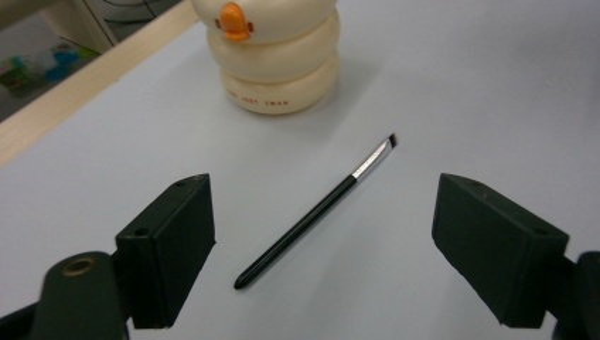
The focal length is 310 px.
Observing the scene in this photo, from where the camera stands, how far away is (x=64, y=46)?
170.2 centimetres

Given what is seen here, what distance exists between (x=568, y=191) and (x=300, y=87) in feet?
0.630

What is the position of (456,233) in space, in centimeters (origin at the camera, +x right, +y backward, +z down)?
(4.7, -9.3, 1.9)

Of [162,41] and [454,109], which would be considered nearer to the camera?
[454,109]

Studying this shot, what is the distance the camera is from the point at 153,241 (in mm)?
61

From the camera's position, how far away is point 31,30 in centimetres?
175.5

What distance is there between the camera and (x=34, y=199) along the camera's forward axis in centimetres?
23.3

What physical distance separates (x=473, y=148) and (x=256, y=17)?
0.174 meters

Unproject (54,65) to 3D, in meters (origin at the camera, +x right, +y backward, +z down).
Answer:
(-1.284, -1.591, -0.545)

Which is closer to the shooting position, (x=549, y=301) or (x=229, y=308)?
(x=549, y=301)

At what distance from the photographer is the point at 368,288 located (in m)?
0.175

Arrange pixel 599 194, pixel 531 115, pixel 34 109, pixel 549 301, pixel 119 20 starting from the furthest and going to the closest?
pixel 119 20 → pixel 34 109 → pixel 531 115 → pixel 599 194 → pixel 549 301

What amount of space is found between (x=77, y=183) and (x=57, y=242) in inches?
1.95

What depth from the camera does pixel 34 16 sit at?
172.9cm

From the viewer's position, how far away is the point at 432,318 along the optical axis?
0.535 feet

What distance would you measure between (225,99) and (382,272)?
0.642 ft

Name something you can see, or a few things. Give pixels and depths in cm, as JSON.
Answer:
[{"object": "thin brush", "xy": [316, 211], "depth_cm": 20.0}, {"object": "cream holder", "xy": [275, 53], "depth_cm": 20.6}]

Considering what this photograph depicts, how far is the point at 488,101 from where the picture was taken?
0.246m
